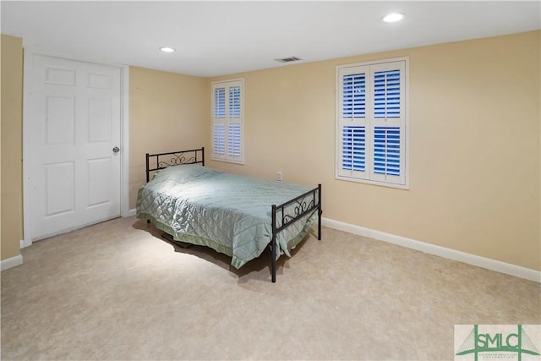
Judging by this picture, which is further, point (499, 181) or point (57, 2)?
point (499, 181)

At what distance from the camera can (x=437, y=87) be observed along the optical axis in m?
3.06

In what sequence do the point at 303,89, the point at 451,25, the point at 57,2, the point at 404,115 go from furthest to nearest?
the point at 303,89 > the point at 404,115 > the point at 451,25 > the point at 57,2

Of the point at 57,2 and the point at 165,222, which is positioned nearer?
the point at 57,2

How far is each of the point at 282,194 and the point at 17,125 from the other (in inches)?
104

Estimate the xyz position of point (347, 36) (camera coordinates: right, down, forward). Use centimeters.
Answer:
(72, -134, 282)

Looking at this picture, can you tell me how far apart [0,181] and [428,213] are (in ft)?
13.8

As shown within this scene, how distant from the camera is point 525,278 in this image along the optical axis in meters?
2.74

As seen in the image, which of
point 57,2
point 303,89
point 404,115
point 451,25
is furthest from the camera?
point 303,89

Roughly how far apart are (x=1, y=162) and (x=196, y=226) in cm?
185

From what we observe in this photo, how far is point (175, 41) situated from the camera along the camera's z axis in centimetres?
297

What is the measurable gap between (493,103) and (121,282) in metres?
3.71

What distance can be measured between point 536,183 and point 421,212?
1.00 meters

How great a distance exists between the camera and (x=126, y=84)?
418cm

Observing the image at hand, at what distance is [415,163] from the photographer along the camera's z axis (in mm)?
3260

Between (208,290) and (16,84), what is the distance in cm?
259

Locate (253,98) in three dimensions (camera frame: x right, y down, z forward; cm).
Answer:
(-26, -125, 462)

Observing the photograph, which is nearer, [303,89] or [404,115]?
[404,115]

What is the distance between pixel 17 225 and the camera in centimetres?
290

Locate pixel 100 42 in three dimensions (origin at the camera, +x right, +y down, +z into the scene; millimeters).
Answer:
(-1710, -1383, 3037)

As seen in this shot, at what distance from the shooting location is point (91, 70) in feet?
12.7

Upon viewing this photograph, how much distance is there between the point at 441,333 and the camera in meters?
2.04

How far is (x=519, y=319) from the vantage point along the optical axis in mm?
2188
